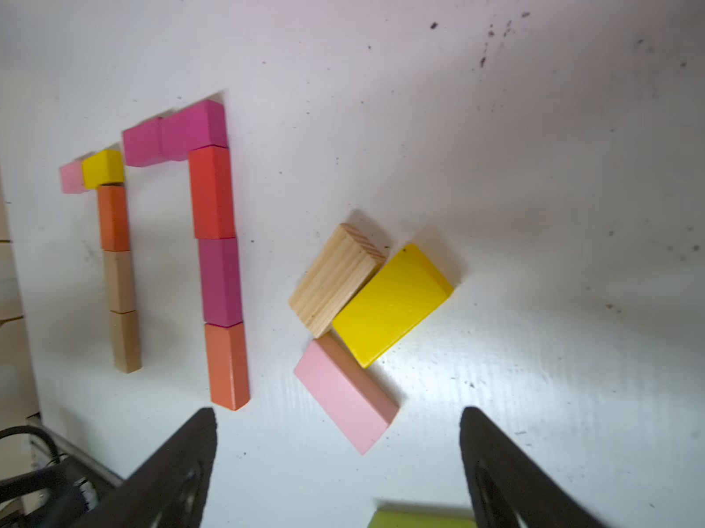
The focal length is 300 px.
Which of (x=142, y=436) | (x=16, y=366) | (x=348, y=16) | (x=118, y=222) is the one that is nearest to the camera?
(x=348, y=16)

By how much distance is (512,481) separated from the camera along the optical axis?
0.245 ft

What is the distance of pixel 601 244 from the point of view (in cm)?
12.3

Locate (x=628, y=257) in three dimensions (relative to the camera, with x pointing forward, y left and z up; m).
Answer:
(0.120, -0.104, 0.002)

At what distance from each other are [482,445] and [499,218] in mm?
88

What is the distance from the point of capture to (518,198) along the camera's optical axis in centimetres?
13.3

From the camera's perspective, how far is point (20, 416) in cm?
55.8

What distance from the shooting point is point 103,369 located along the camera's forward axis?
0.332 meters

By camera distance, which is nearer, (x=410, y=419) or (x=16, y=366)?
(x=410, y=419)

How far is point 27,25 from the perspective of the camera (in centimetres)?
34.7

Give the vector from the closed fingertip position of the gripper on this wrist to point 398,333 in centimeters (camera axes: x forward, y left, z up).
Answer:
(5.3, -2.9, 1.7)

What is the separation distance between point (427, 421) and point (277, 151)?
0.172m

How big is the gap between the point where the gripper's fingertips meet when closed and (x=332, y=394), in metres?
0.079

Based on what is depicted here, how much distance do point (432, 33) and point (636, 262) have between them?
123 mm

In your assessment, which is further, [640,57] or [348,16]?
[348,16]

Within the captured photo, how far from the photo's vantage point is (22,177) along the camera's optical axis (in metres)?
0.402

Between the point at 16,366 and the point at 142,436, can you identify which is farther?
the point at 16,366

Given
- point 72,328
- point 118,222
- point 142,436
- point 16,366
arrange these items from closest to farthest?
1. point 118,222
2. point 142,436
3. point 72,328
4. point 16,366

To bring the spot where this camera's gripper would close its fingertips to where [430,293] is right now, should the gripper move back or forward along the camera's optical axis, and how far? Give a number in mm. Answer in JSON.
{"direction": "forward", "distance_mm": 44}

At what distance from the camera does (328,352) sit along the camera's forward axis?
0.565 ft

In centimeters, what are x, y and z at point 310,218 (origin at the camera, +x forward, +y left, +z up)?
(18.0, 2.6, 2.6)

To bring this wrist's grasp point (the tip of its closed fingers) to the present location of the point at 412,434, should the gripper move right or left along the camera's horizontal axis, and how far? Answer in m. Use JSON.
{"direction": "right", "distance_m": 0.039}

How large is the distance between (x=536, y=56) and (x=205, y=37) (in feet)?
0.690

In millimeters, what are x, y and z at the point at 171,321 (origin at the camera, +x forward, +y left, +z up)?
(259, 166, -49)

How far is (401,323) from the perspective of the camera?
0.148m

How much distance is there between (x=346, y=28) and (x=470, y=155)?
9.4cm

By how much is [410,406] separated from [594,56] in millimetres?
165
